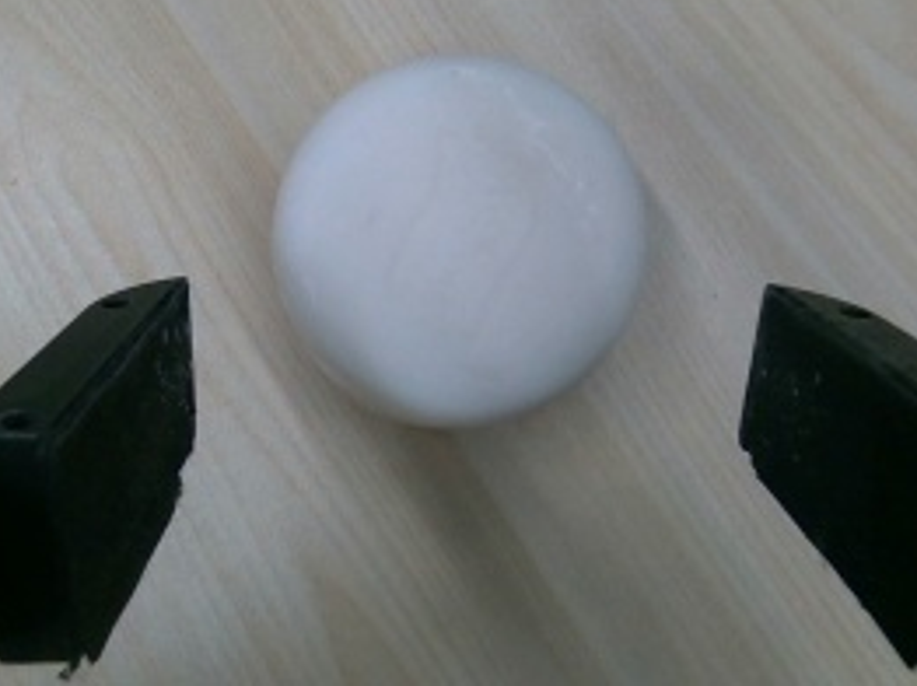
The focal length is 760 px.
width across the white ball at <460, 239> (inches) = 2.5
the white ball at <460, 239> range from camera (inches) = 5.0
